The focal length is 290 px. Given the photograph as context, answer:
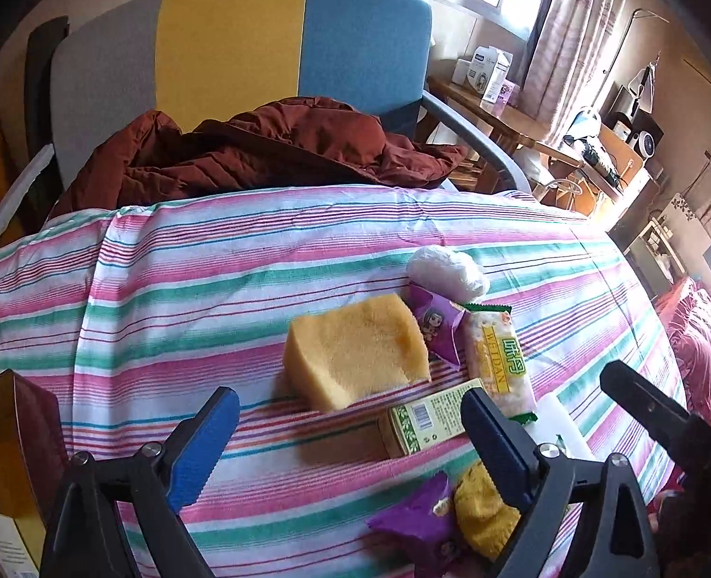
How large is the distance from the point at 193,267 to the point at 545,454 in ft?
0.83

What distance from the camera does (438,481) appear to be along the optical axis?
0.460 ft

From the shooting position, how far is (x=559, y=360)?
0.24 m

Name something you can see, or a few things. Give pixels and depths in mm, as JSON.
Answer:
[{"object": "WEIDAN snack bar", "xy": [497, 358], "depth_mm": 201}, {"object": "brown jacket", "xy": [262, 147], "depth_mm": 336}, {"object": "striped bedspread", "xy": [262, 269], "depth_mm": 223}, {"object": "green carton", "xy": [426, 419], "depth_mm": 153}, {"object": "purple wrapper", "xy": [422, 522], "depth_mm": 117}, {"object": "purple snack packet", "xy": [438, 326], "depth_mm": 196}]

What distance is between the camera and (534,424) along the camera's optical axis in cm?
17.5

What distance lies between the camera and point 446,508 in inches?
4.83

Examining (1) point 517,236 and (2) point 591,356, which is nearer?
(2) point 591,356

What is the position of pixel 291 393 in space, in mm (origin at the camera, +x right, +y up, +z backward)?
(-41, -67, -174)

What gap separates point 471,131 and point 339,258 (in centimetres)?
59.8

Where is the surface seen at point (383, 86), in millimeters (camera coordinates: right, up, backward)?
(82, 570, -664)

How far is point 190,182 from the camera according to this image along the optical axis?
0.31m

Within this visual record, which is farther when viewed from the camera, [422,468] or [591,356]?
[591,356]

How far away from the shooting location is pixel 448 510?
0.399ft

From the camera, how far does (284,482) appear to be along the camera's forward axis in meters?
0.14

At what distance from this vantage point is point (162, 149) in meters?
0.33

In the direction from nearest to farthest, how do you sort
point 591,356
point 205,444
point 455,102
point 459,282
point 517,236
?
point 205,444
point 459,282
point 591,356
point 517,236
point 455,102

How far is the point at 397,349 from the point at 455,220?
221 millimetres

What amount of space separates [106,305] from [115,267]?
0.137ft
